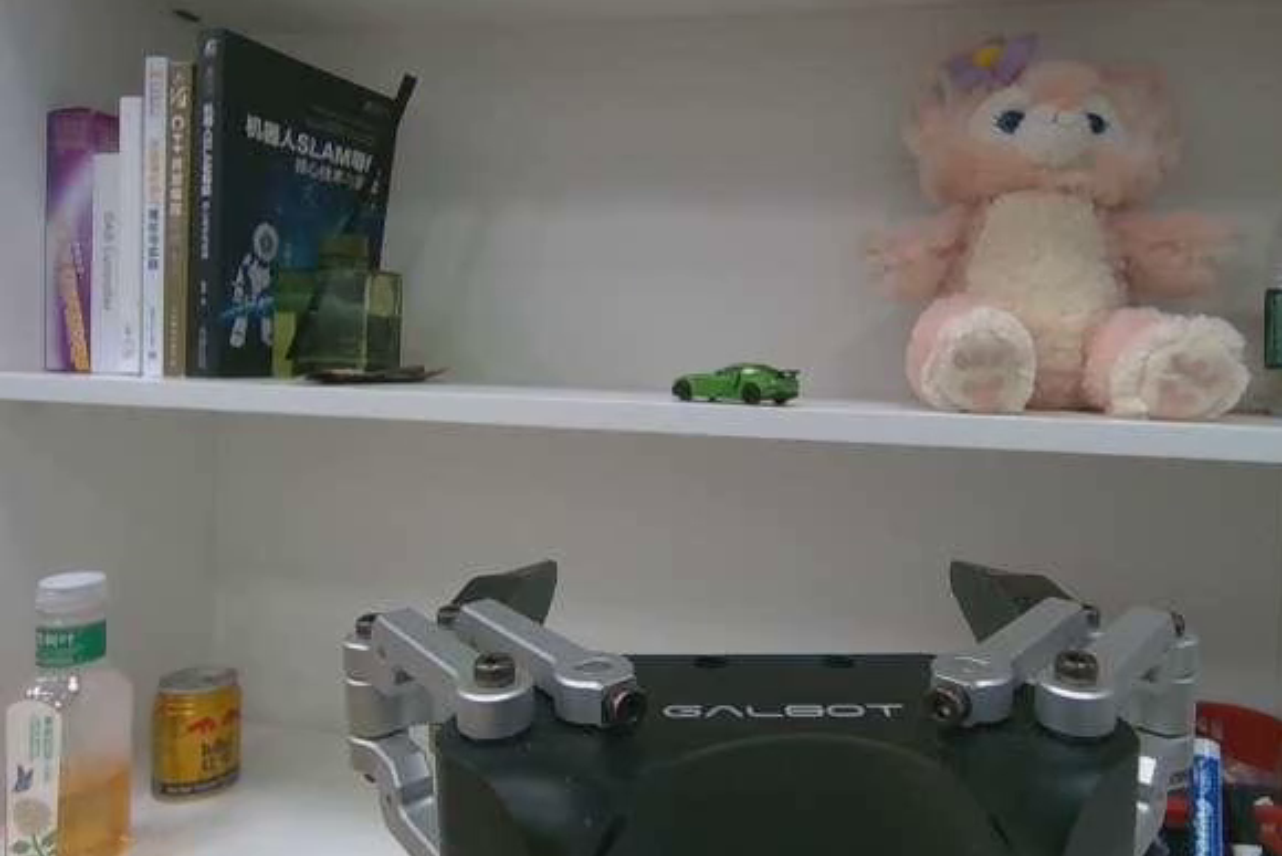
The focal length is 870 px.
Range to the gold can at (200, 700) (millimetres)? 698 millimetres
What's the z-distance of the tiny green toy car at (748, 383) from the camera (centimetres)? 51.8 centimetres
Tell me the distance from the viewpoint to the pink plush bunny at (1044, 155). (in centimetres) 57.8 centimetres
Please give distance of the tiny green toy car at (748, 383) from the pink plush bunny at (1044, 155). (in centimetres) 25.9 centimetres
